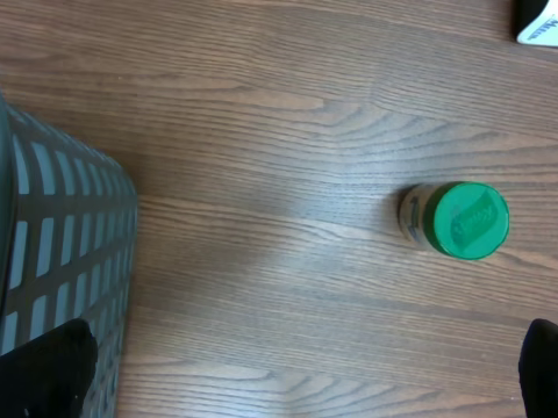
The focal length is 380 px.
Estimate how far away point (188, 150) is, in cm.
37.6
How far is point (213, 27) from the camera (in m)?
0.37
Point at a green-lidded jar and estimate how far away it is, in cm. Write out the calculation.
Pixel: (455, 215)
Edge pixels: (400, 221), (508, 221)
Apparent size = 508 - 400 = 108 px
Physical size ≈ 9.3 cm
Depth = focal length · physical size / apparent size = 380 · 9.3 / 108 = 32.7 cm
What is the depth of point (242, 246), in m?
0.38
